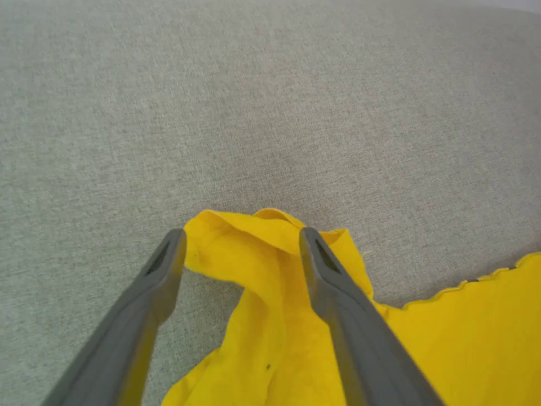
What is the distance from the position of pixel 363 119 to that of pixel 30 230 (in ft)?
0.681

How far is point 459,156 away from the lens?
22.2 centimetres

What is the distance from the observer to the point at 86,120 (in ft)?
0.462

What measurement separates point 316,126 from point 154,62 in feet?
0.357

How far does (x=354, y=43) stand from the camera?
0.223 meters

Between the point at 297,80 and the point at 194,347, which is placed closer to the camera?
the point at 194,347

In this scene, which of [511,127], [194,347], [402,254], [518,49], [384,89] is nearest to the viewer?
[194,347]

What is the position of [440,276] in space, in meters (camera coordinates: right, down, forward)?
(0.109, 0.047, 0.185)

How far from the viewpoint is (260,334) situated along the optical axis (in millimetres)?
132

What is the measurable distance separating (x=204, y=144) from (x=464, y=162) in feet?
0.657

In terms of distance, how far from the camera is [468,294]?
0.600 ft

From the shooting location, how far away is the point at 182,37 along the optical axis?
0.173m

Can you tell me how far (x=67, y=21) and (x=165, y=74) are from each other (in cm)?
6.6

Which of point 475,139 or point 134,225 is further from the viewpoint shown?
point 475,139

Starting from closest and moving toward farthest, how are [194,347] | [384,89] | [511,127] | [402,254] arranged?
[194,347] → [402,254] → [384,89] → [511,127]

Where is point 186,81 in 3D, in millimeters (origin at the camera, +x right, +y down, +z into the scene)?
(-52, -74, 165)

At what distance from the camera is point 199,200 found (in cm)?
14.7

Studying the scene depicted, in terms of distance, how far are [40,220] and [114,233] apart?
0.034 m

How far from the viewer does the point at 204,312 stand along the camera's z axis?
0.135 m

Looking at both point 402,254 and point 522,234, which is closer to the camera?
point 402,254

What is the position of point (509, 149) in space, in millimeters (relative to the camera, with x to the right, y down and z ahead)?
(211, -48, 249)

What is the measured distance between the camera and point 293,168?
17.0cm

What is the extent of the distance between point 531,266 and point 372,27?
22.6 cm
